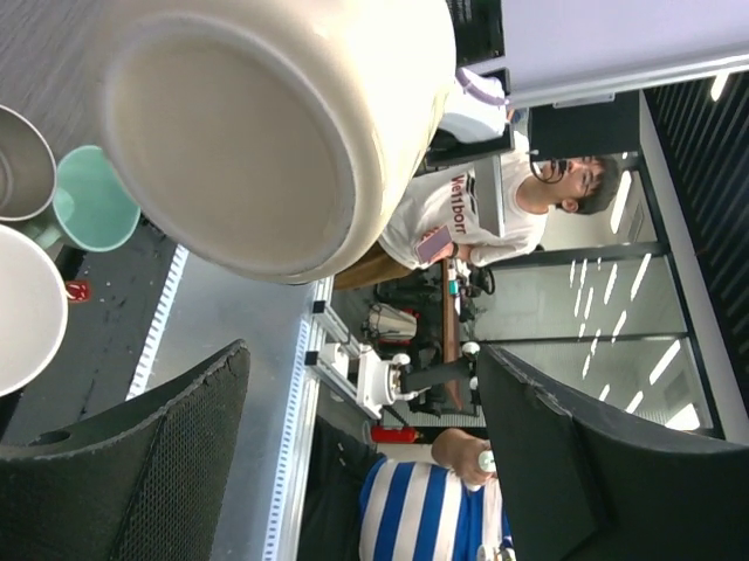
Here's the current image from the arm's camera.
**In a mirror-image copy of this photo, is the white mug @ [269, 127] to the left or right of the teal mug @ [91, 215]? Answer in JSON.**
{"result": "left"}

**With 12 o'clock as straight ahead, which is closer to the direction of the teal mug @ [91, 215] for a viewer at the camera looking where it looks: 3 o'clock or 9 o'clock? Answer in JSON.**
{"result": "9 o'clock"}

